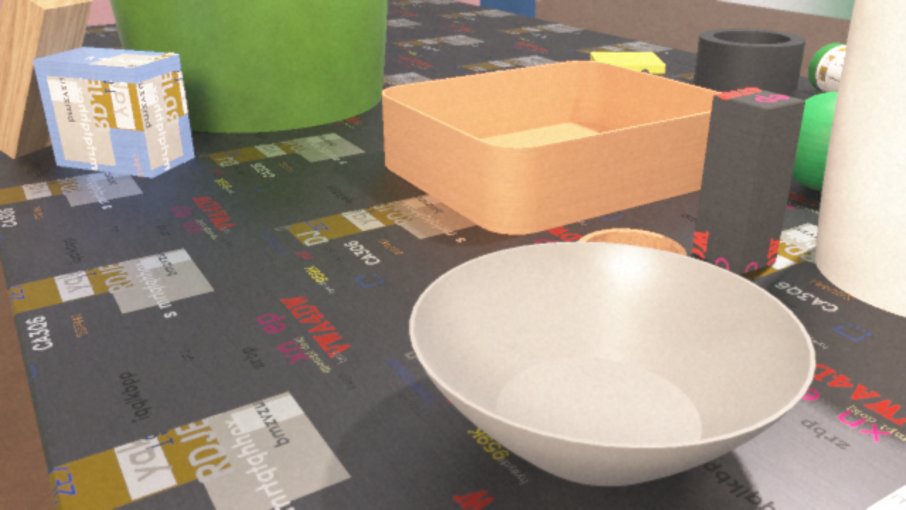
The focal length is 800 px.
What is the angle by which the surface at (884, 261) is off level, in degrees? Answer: 86 degrees.
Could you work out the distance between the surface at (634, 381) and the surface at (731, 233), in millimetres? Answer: 141 mm.
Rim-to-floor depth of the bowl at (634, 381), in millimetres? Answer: 41 mm.
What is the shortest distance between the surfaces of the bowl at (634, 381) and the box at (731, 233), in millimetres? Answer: 93 mm.
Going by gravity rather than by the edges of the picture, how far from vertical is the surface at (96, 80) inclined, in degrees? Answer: 0 degrees.
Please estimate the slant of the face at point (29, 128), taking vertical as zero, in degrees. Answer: 28 degrees.
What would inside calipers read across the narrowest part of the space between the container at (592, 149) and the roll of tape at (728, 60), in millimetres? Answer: 183 mm.
